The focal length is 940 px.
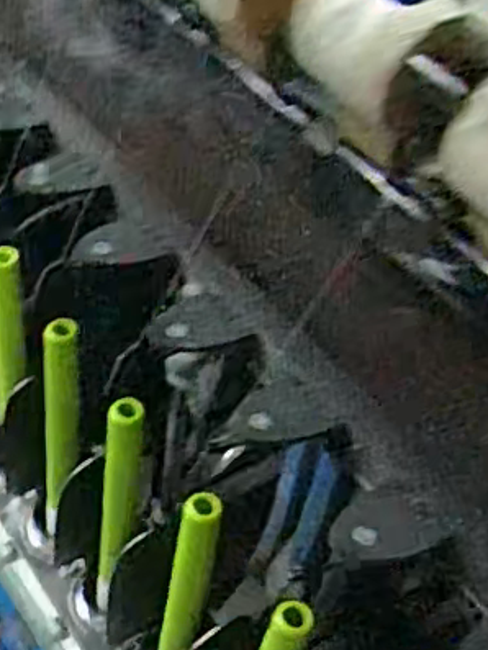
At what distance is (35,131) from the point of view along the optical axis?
0.605 m

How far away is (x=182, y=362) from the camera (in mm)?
574

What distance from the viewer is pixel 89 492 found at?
59.9 centimetres

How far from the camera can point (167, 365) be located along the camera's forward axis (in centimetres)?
57.8

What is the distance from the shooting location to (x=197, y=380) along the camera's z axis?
0.585m

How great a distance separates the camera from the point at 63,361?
1.766 feet

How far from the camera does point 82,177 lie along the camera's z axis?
22.18 inches

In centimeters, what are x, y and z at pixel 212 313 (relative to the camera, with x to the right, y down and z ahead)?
(-1.8, -0.5, 50.4)

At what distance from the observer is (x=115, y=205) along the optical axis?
54.5 cm

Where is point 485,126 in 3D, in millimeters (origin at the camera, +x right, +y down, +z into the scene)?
(64, -52, 274)

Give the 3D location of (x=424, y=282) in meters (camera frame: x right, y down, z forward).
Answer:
(0.068, -0.015, 0.375)

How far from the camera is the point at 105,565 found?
1.902ft
